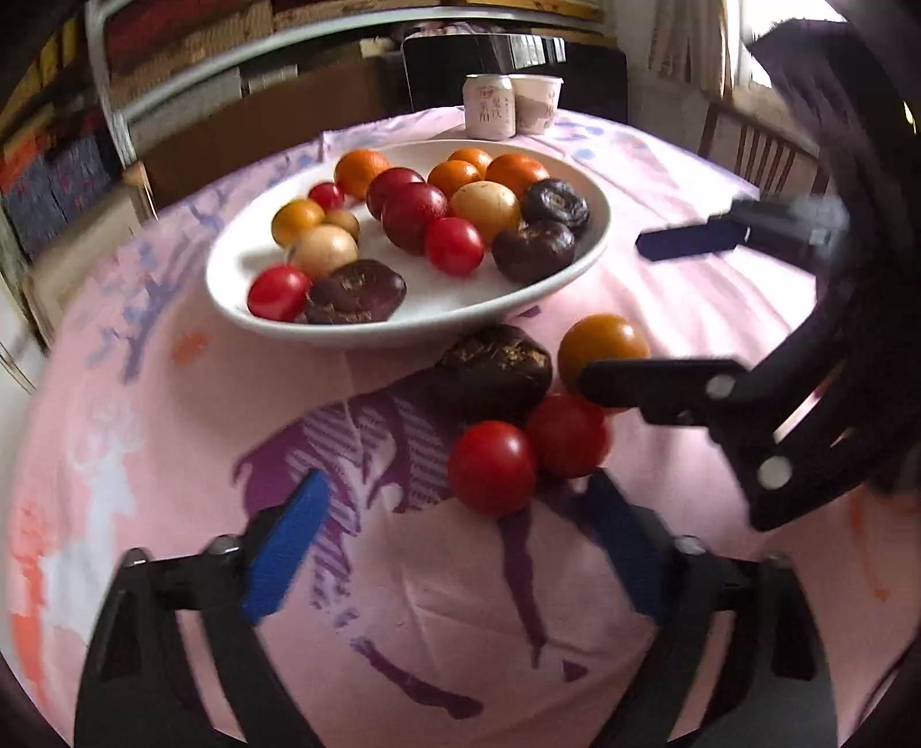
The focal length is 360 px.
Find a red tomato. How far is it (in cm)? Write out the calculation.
Location: (494, 463)
Opposite edges: (479, 512), (508, 423)
Apparent span = √((508 − 479)² + (512 − 423)²) = 94 px
True span ≈ 2.9 cm
Distance from the camera = focal length × true span ÷ apparent span = 360 × 2.9 ÷ 94 = 11.1 cm
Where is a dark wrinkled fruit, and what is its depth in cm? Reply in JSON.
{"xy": [360, 292], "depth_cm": 14.3}
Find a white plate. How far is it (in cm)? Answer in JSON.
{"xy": [442, 294], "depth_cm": 17.2}
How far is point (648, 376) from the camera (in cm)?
8.9
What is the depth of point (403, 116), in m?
0.486
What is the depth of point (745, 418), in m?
0.061
